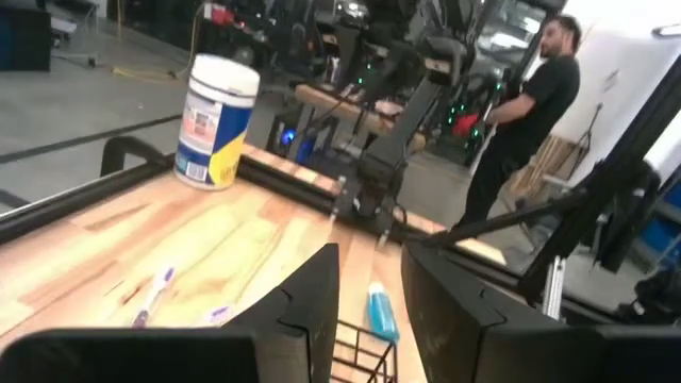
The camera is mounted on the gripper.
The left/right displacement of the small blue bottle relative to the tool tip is 40 millimetres right.
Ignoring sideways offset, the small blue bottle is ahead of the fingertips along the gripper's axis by 273 millimetres.
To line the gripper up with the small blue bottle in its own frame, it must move 251 millimetres down.
